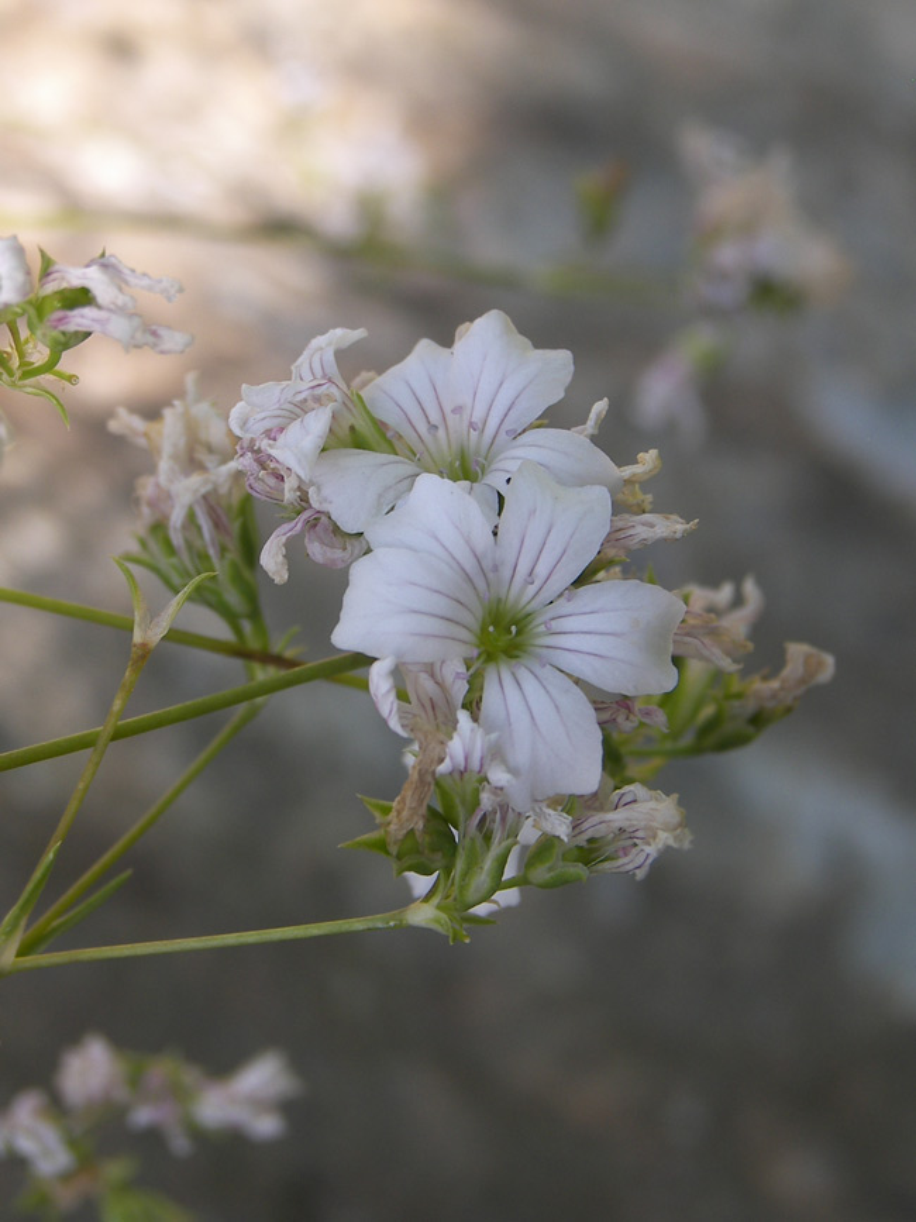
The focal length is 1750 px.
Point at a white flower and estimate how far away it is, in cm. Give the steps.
Pixel: (515, 618)
Edges: (393, 513), (644, 694)
Size in pixels = sqrt((644 - 393)^2 + (694 - 513)^2) = 309 px
Physical size: about 1.7 cm
Depth = focal length * physical size / size in pixels = 1750 * 1.7 / 309 = 9.6 cm
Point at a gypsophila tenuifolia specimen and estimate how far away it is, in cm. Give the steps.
Pixel: (500, 611)
Edges: (361, 331), (632, 873)
Size in pixels = sqrt((632 - 361)^2 + (873 - 331)^2) = 606 px
Physical size: about 3.5 cm
Depth = focal length * physical size / size in pixels = 1750 * 3.5 / 606 = 10.1 cm
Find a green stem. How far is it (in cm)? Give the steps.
Pixel: (220, 940)
Edges: (9, 969), (420, 921)
Size in pixels = sqrt((420 - 9)^2 + (969 - 921)^2) = 414 px
Physical size: about 2.3 cm
Depth = focal length * physical size / size in pixels = 1750 * 2.3 / 414 = 9.7 cm
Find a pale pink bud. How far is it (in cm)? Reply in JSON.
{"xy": [632, 829], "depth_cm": 10.3}
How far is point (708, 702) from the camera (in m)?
0.127
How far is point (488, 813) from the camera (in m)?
0.100
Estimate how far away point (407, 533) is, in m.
0.099
